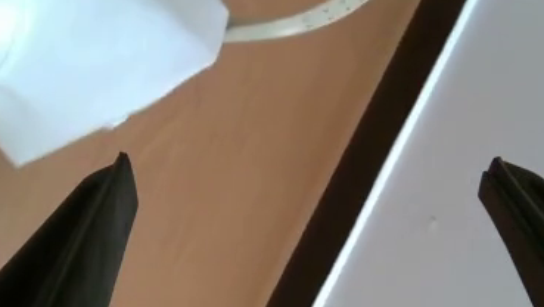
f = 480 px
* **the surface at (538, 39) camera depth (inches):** 25.5
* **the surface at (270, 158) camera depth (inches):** 28.6
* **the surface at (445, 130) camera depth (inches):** 27.2
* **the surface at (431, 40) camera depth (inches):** 30.9
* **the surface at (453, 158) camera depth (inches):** 26.1
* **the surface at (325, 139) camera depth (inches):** 30.5
